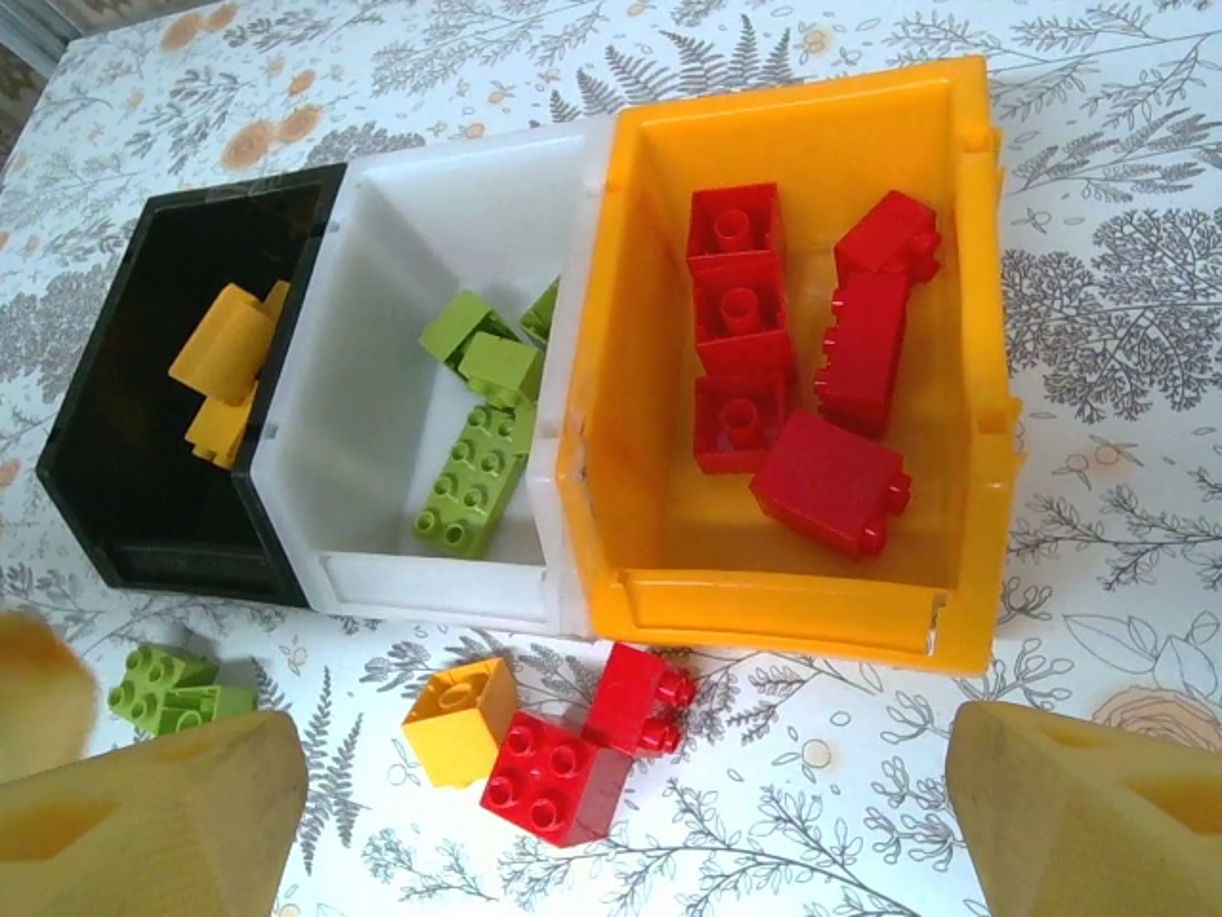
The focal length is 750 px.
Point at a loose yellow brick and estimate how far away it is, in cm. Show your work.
Location: (459, 717)
Edge pixels: (410, 744), (517, 708)
Size in the image = √((517 − 410)² + (744 − 708)²) = 113 px
True size ≈ 3.9 cm
Distance = focal length × true size / size in the image = 750 × 3.9 / 113 = 25.9 cm
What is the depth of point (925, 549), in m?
0.250
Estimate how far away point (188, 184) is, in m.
0.491
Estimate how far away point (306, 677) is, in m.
0.320
